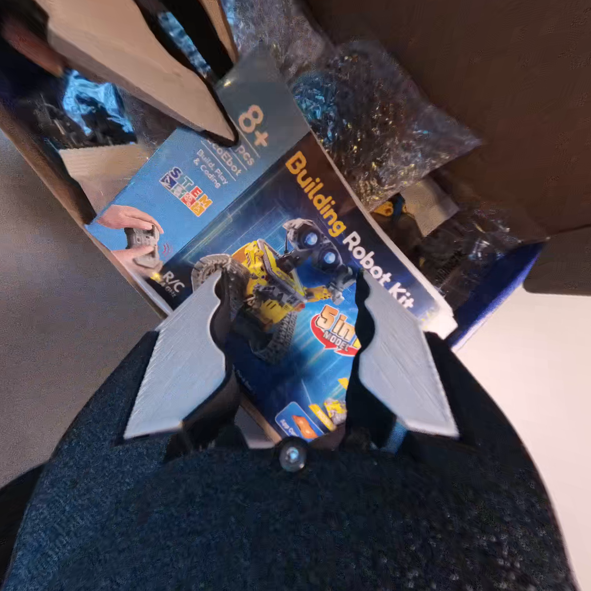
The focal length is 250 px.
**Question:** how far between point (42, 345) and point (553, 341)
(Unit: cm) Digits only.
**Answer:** 41.1

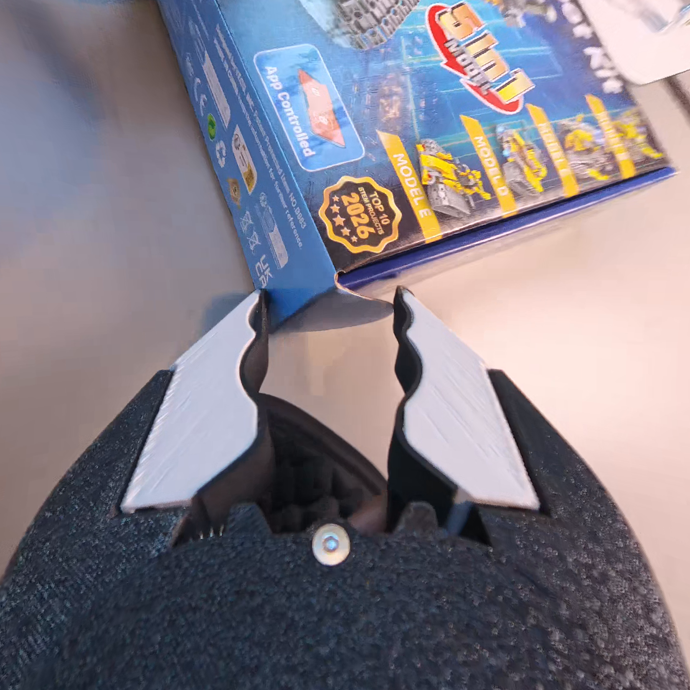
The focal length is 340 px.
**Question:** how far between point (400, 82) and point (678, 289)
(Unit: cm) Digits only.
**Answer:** 27.6

